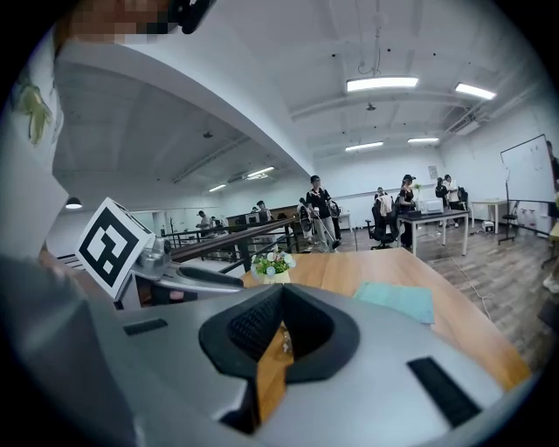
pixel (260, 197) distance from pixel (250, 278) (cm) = 498
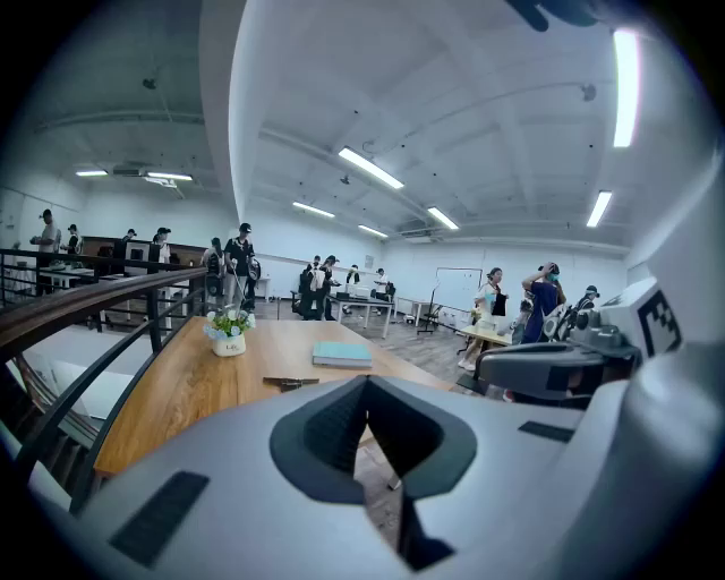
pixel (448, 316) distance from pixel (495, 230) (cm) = 257
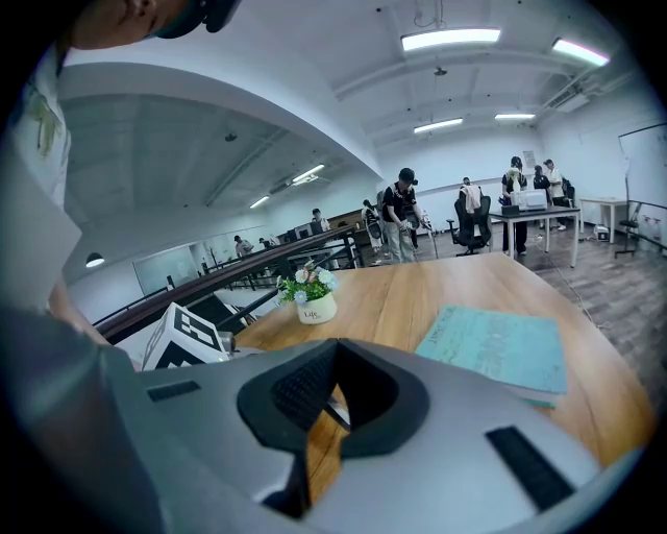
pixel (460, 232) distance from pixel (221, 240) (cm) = 620
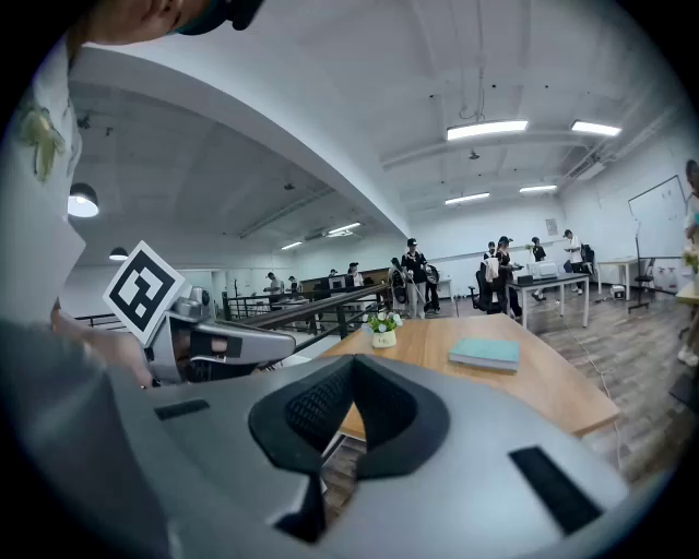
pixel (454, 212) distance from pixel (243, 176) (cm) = 539
